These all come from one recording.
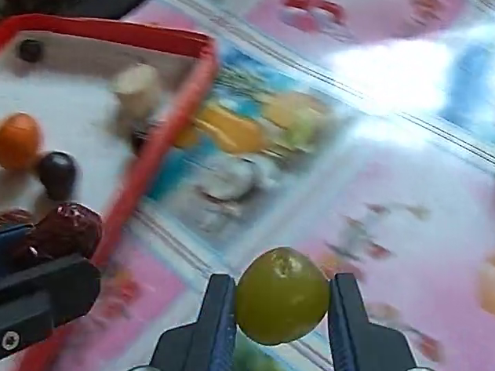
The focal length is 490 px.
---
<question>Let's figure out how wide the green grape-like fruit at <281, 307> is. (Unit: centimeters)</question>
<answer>Roughly 2.4 centimetres</answer>
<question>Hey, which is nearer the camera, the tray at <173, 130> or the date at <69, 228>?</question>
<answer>The date</answer>
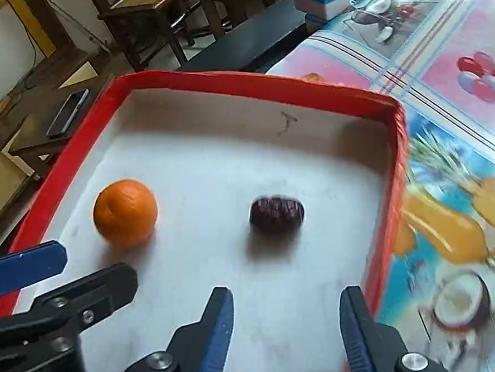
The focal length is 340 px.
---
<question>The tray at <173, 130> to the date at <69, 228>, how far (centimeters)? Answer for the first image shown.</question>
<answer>Roughly 13.4 centimetres</answer>
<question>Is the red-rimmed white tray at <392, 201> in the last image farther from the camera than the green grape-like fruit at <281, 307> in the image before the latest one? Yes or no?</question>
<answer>Yes</answer>
